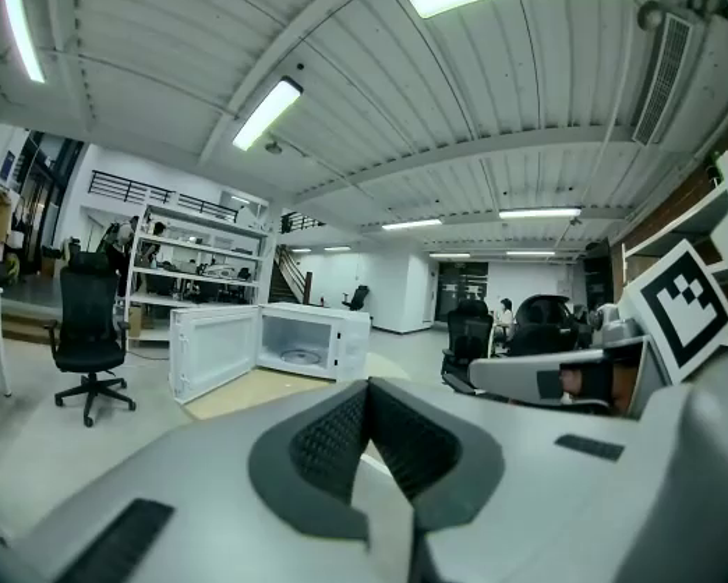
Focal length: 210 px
In the real scene, the point at 473,294 and the point at 300,108 are separated by 5.07 m, point to point.
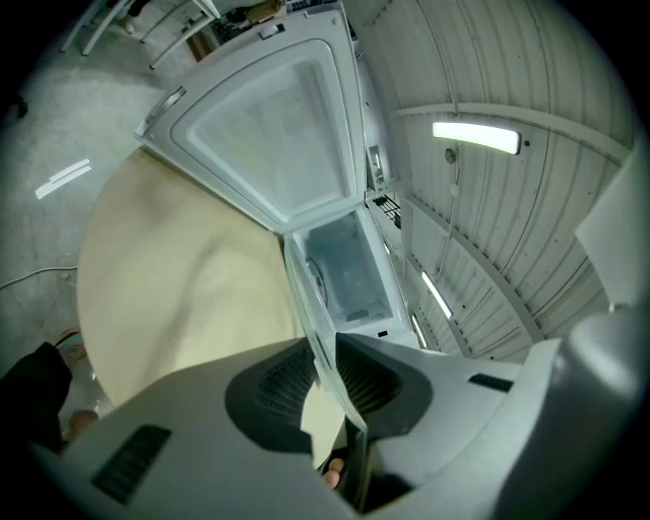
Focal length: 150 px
In the real scene, the point at 359,287 and the point at 266,214 are separated by 0.44 m, point to point.
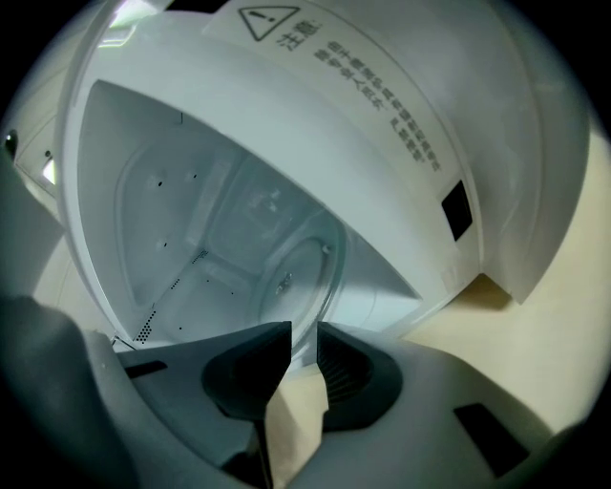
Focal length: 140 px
In the real scene, the point at 237,175 and the point at 296,225 are separated by 0.16 m, point to point.
